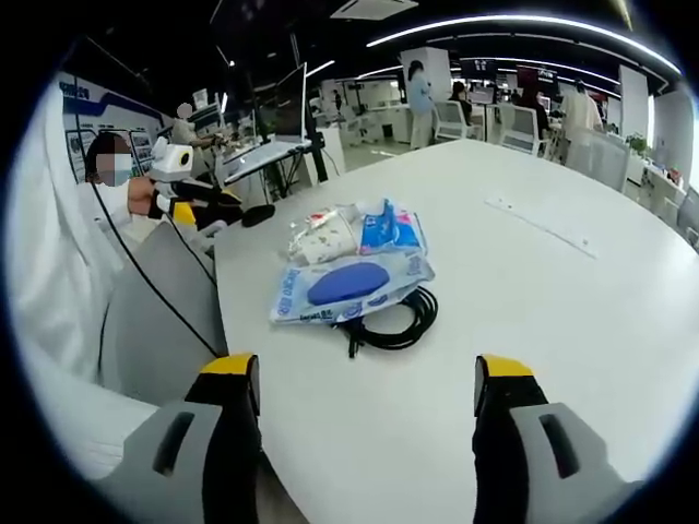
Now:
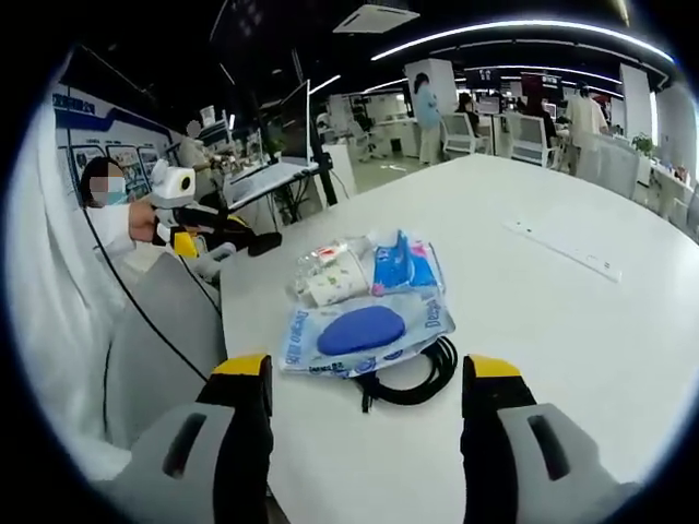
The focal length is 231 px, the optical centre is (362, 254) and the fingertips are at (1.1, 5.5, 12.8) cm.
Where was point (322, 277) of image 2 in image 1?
[314, 237]
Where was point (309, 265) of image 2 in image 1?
[301, 228]
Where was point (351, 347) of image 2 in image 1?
[339, 296]
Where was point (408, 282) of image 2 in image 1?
[392, 241]
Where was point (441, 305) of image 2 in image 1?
[422, 258]
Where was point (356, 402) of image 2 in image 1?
[343, 347]
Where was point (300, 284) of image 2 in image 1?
[293, 246]
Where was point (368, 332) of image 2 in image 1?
[355, 283]
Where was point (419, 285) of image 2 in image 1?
[403, 245]
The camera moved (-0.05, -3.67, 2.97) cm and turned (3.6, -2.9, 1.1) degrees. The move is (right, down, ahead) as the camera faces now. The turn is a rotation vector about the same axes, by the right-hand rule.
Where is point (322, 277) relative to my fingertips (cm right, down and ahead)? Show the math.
Match in image 1: (314, 237)
Lens distortion: small
With the camera's turn undone = (314, 237) rotated by (-3.6, 2.9, -1.1) degrees = (326, 252)
Shift in y = 252 - 277 = -25 px
Pixels from centre = 252 - 254 = -2 px
Depth = (focal length * move down - pixels from centre * move ahead) / shift = (231 * (-3.67) - (-2) * 2.97) / (-25) = (-847.77 - (-5.94)) / (-25) = -841.83 / (-25) = 33.7 cm
Right of the camera ≈ -5.9 cm
Down from the camera ≈ 3.5 cm
From the fingertips = (right, down, depth) - fingertips = (-5.9, 3.5, 33.7) - (1.1, 5.5, 12.8) = (-7.0, -2.0, 20.9) cm
Between the fingers? no
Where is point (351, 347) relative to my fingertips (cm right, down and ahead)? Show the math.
Match in image 1: (339, 296)
Lens distortion: too large to triangulate
Depth ≈ 24.6 cm
Right of the camera ≈ -1.3 cm
Down from the camera ≈ 10.6 cm
From the fingertips = (right, down, depth) - fingertips = (-1.3, 10.6, 24.6) - (1.1, 5.5, 12.8) = (-2.4, 5.1, 11.8) cm
Between the fingers? no
